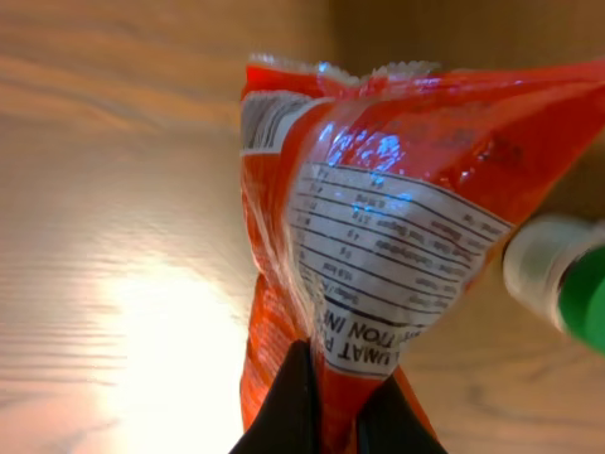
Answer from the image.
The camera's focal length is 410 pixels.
What's the depth of pixel x=64, y=360 in this frame? Roughly is fine. Write numbers in words.
Answer: twenty-eight centimetres
Roughly how far is pixel x=64, y=360 from pixel x=23, y=98 in the actual scene? Roughly is fine. Write numbers in words.
Answer: seventeen centimetres
Say which is more distant from the camera: pixel x=542, y=434 or pixel x=177, y=56.
Answer: pixel x=542, y=434
From this vantage point, how far off is pixel x=216, y=71? Roughly is fine. Write numbers in words.
Answer: twenty-five centimetres
Which one is more distant from the lens: pixel x=569, y=192 or pixel x=23, y=98?
Answer: pixel x=569, y=192
What distance is there between pixel x=569, y=192 and pixel x=542, y=434? Roughly is fine. Write numbers in words.
Answer: twenty-two centimetres
